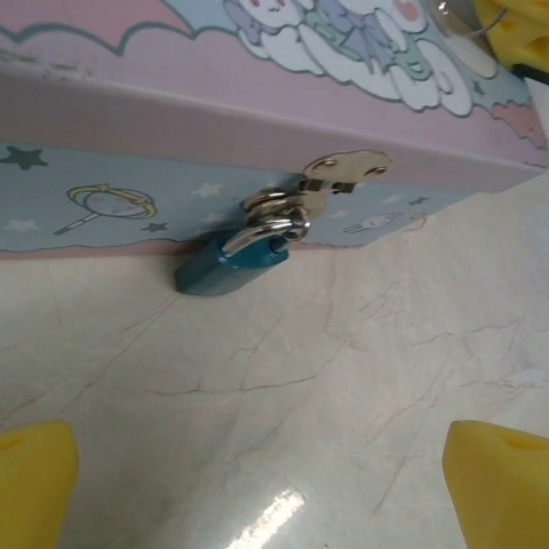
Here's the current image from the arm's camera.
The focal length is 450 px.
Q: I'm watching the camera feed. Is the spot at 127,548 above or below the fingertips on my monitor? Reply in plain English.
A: The spot at 127,548 appears below the fingertips in the picture.
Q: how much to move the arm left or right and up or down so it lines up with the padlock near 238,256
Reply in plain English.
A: For a straight-on approach to the padlock near 238,256, shift the end effector 0.2 inches left and 1.0 inches up.
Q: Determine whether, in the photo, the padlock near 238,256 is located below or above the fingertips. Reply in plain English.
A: In the photo, the padlock near 238,256 is above the fingertips.
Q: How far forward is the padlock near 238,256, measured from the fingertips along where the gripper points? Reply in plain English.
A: Only counting the approach direction, the padlock near 238,256 is forward of the fingertip plane by 1.6 inches.
